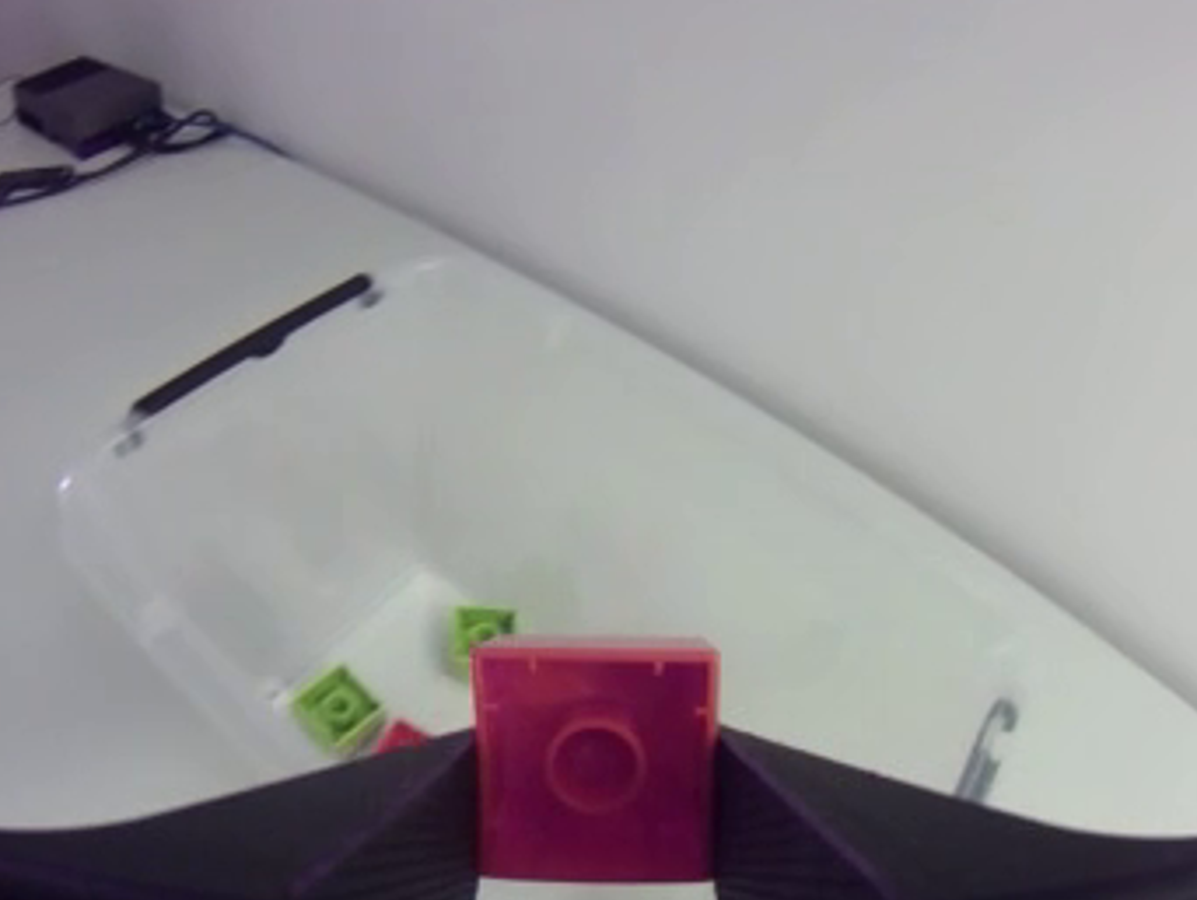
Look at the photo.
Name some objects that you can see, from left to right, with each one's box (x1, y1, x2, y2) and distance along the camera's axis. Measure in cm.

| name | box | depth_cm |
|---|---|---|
| clear plastic bin | [60, 259, 1015, 788] | 35.1 |
| green toy block | [294, 665, 385, 756] | 34.5 |
| green toy block | [448, 606, 514, 676] | 38.7 |

